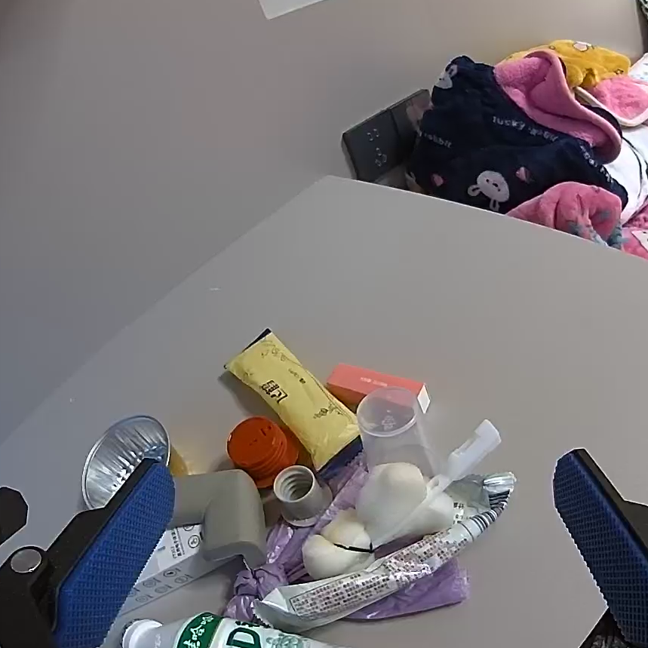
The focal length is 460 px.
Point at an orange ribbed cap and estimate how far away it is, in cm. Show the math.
Position in the image: (258, 445)
Opposite edges: (238, 468), (284, 430)
Span in pixels = sqrt((284 - 238)**2 + (468 - 430)**2) = 60 px
True span ~ 3.6 cm
Depth = focal length * true span / span in pixels = 460 * 3.6 / 60 = 27.6 cm
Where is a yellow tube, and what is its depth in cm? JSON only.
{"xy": [292, 400], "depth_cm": 29.4}
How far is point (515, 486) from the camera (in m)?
0.235
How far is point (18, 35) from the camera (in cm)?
26.5
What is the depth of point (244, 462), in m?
0.260
